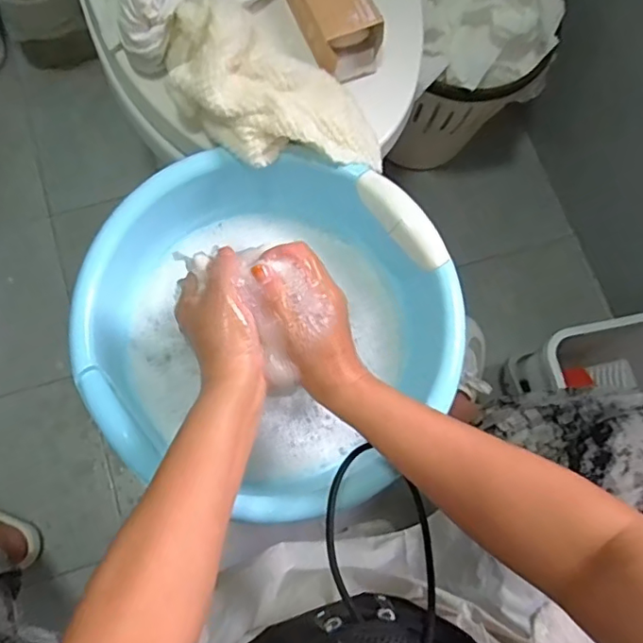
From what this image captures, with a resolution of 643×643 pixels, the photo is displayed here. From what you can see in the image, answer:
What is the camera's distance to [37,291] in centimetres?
94.1

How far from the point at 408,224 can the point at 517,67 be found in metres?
0.43

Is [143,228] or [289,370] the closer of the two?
[289,370]

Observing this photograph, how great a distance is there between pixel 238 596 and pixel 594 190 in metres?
0.87

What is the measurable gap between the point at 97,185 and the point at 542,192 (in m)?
0.83

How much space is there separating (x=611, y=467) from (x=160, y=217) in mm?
469

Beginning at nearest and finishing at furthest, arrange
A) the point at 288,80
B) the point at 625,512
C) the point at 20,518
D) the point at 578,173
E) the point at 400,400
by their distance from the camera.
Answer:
the point at 625,512 < the point at 400,400 < the point at 288,80 < the point at 20,518 < the point at 578,173

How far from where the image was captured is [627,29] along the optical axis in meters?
0.86

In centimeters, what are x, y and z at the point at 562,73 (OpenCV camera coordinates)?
(39.1, -40.6, 99.2)

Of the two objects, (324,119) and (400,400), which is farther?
(324,119)

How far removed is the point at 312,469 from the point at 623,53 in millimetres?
774

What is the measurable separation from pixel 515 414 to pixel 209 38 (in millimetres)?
514

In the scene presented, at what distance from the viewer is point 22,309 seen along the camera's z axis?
3.050 feet

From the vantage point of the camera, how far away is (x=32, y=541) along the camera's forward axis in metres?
0.80

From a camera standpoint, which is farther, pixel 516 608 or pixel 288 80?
pixel 288 80

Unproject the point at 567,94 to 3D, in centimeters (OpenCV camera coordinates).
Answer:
(40.2, -37.3, 99.6)

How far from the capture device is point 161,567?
0.31 m

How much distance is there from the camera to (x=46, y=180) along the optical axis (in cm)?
98.7

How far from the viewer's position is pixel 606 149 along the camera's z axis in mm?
957

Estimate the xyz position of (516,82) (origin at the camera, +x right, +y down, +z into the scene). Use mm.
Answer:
(268, -333, 836)

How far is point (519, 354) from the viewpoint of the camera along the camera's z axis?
926 millimetres

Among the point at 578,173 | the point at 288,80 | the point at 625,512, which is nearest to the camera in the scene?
the point at 625,512

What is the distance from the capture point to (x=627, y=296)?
100.6 centimetres
